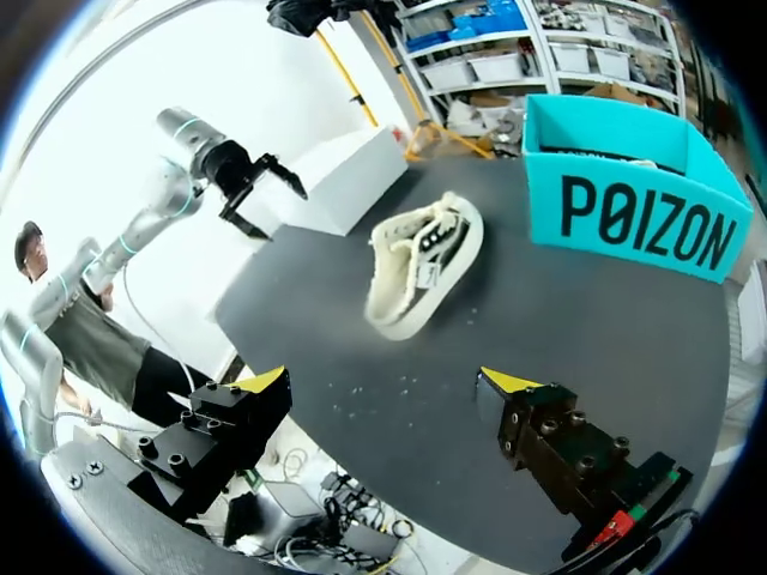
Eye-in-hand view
With zero at the image's left edge, would a horizontal ruler reading at the shoe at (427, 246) exceed one at the teal shoebox?
A: yes
B: no
=> B
Suppose this picture is shown in an ordinary, unmirrored preview. Does the teal shoebox appear on the right or left side of the shoe?
A: right
B: left
=> A
